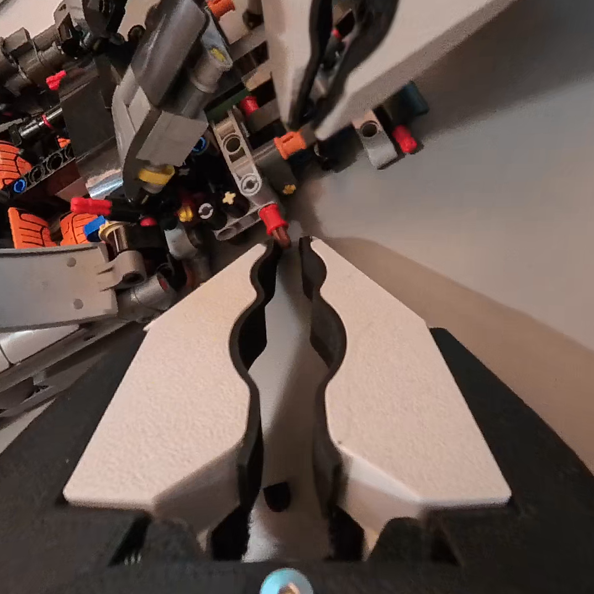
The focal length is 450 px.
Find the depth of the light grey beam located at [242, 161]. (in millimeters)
135 millimetres

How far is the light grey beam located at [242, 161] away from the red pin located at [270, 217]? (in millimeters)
19 millimetres

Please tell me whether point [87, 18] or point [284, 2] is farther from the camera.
Point [87, 18]

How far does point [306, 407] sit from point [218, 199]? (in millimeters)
72 millimetres

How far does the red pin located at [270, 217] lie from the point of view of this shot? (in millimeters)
139 millimetres

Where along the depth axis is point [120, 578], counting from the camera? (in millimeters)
51 millimetres

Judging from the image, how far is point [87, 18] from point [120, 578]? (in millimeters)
146 millimetres

